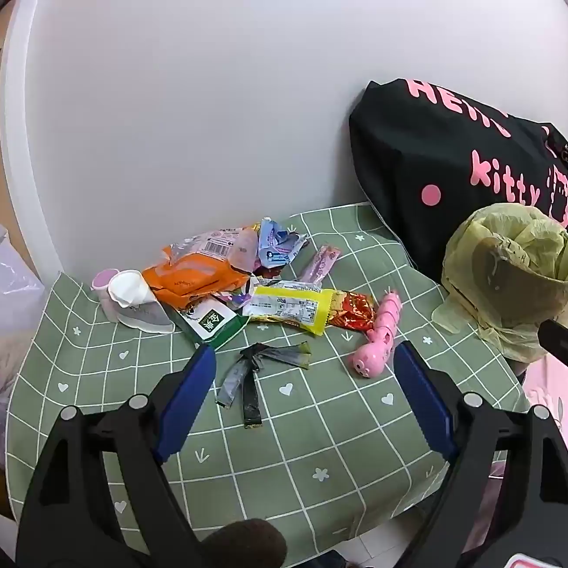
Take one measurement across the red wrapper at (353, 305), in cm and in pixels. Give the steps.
Physical size ≈ 5.0 cm
Edges: (349, 329), (356, 292)
Size in pixels = √((356 − 349)² + (329 − 292)²) = 38 px
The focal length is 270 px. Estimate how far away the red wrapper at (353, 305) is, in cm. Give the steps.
Distance from the camera = focal length × physical size ÷ size in pixels = 270 × 5.0 ÷ 38 = 35.5 cm
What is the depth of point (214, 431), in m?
0.219
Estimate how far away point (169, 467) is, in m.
0.180
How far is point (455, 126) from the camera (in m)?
0.342
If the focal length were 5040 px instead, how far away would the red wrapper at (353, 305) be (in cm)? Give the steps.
Distance from the camera = focal length × physical size ÷ size in pixels = 5040 × 5.0 ÷ 38 = 663.2 cm
